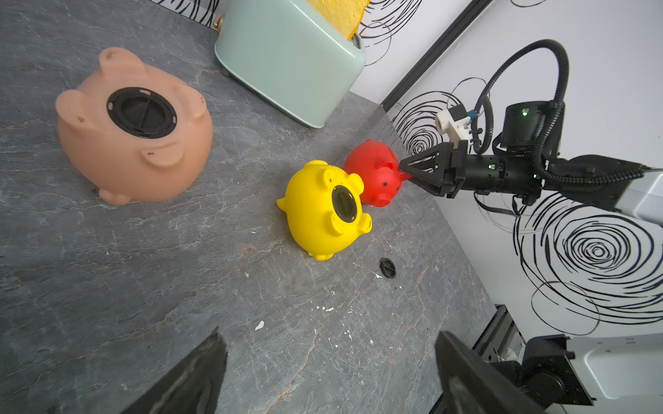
Question: I need the actual distance from the spot at (x=335, y=140) to the spot at (x=384, y=248), not the on-screen one. No need to be exact.
Answer: 25 centimetres.

Question: What is the distance between the camera and the spot at (x=534, y=307)? No need to be exact.
Answer: 61 centimetres.

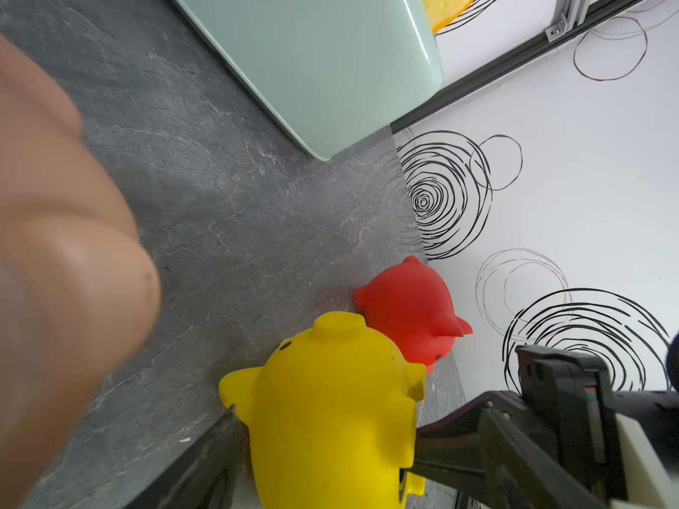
Question: I need the actual distance from the spot at (x=649, y=219) to the spot at (x=562, y=88), not the on-screen one. No need to be exact.
Answer: 31 centimetres.

Question: What is the distance between the camera and the spot at (x=562, y=88)? No need to be exact.
Answer: 59 centimetres.

